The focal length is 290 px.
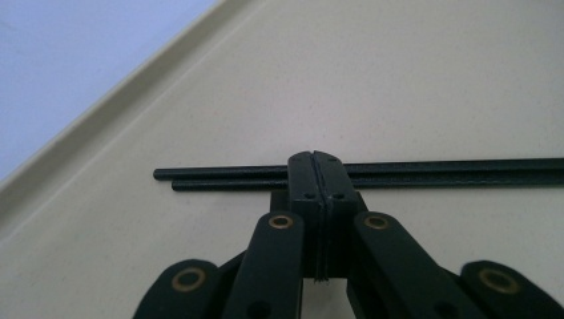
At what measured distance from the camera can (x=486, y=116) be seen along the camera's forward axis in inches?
4.99

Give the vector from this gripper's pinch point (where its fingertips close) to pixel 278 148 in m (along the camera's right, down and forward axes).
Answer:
(-0.012, -0.011, 0.007)

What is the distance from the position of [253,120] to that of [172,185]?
0.043 meters

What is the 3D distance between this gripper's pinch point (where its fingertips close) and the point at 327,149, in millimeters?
16

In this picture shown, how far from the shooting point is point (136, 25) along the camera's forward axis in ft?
0.489

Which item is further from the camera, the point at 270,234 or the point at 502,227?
the point at 502,227

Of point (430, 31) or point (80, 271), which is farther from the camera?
point (430, 31)

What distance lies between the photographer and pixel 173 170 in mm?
114

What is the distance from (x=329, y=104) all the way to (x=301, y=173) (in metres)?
0.056

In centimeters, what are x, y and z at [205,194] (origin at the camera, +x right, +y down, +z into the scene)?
(-2.9, 1.4, 11.1)

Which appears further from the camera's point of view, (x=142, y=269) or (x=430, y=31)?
(x=430, y=31)

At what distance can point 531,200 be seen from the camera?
112mm

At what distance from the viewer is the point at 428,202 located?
11.1cm

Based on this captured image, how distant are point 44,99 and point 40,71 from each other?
0.69 inches

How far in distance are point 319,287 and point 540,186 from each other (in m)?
0.100

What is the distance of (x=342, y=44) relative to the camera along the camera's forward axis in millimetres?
143

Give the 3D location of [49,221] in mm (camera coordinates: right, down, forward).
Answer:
(-86, 23, 106)

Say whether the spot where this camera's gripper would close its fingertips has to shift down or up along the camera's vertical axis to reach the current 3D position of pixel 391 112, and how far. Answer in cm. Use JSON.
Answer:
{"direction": "up", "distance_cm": 2.7}

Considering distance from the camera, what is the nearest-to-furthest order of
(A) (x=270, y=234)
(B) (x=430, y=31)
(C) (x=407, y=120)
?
1. (A) (x=270, y=234)
2. (C) (x=407, y=120)
3. (B) (x=430, y=31)

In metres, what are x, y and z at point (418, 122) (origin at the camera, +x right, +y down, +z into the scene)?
(0.060, -0.016, 0.125)

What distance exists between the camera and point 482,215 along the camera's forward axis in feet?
0.358

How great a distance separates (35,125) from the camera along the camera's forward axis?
125mm

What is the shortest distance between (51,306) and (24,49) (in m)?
0.124

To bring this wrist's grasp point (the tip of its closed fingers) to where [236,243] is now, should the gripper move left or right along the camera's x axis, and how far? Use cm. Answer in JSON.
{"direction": "left", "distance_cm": 2.7}

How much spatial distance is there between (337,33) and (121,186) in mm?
122

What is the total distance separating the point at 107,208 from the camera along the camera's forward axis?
0.357 feet

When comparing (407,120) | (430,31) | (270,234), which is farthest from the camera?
(430,31)
